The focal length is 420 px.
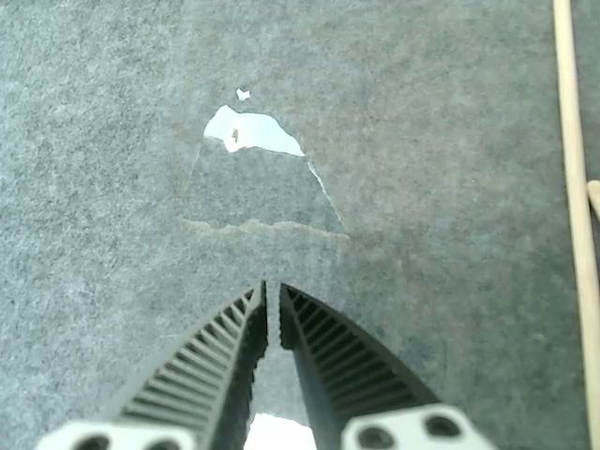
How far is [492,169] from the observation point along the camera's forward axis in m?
0.161

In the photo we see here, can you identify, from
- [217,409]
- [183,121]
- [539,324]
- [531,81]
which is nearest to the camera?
[217,409]

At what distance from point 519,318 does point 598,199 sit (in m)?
0.049

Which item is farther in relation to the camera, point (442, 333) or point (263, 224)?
point (263, 224)

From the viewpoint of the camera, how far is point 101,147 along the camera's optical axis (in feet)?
0.710

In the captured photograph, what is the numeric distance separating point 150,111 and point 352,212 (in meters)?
0.117

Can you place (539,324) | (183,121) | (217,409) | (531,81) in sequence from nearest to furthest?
(217,409) → (539,324) → (531,81) → (183,121)

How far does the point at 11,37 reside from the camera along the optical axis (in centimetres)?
25.8

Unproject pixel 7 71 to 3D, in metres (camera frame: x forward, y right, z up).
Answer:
(0.251, -0.173, 0.091)

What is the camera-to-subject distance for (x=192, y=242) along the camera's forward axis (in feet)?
0.621

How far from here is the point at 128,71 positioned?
0.735 feet

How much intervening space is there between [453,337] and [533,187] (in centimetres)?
6.2

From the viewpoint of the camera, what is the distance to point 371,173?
174 millimetres

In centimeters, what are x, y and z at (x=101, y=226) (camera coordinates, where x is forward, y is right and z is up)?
(20.5, -9.5, -0.1)

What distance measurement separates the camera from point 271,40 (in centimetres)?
20.3

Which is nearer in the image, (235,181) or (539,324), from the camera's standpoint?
(539,324)

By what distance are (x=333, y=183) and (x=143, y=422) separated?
0.121 meters

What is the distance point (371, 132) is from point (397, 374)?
114 millimetres

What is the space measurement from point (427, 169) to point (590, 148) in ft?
0.185

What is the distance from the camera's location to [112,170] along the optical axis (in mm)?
211

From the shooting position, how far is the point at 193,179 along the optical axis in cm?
19.7

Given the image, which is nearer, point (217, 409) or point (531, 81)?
point (217, 409)

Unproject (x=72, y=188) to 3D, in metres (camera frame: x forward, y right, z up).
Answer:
(0.216, -0.115, 0.018)
